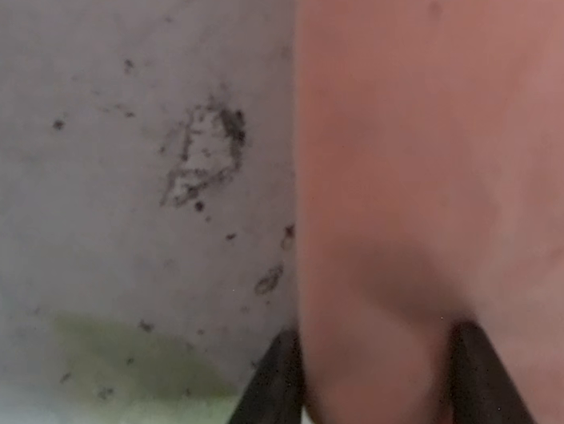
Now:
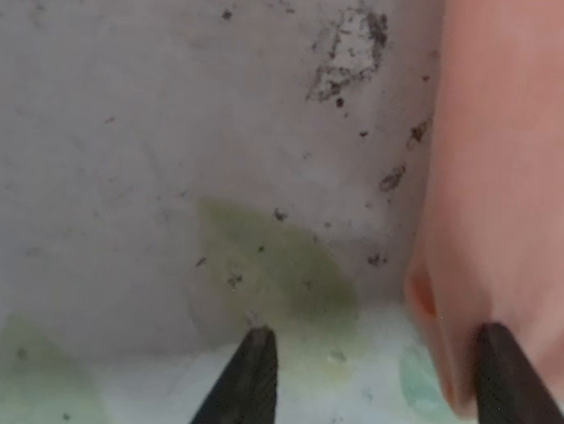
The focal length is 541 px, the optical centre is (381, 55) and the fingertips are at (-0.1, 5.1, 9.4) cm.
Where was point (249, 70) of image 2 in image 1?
[91, 180]
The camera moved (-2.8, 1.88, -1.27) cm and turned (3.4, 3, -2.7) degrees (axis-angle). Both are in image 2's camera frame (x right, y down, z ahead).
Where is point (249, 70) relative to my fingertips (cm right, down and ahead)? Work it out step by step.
In image 1: (91, 180)
Lens distortion: small
Without the rotation = (91, 180) rotated by (-3.4, -3, 2.7) degrees = (42, 204)
Shift in x = 42 − 249 = -207 px
Pixels from centre = 42 − 381 = -339 px
Depth = (focal length × move right − pixels from centre × move ahead) / shift = (541 × (-2.8) − (-339) × (-1.27)) / (-207) = (-1514.8 − 430.53) / (-207) = -1945.33 / (-207) = 9.4 cm
Right of the camera = (x − centre x) × depth / focal length = (249 − 381) × 9.4 / 541 = -2.3 cm
Down from the camera = (y − centre y) × depth / focal length = (70 − 55) × 9.4 / 541 = 0.3 cm
Offset = (right, down, depth) − fingertips = (-2.3, 0.3, 9.4) − (-0.1, 5.1, 9.4) = (-2.2, -4.8, 0.0) cm
Would the fingertips close on that exact spot? no
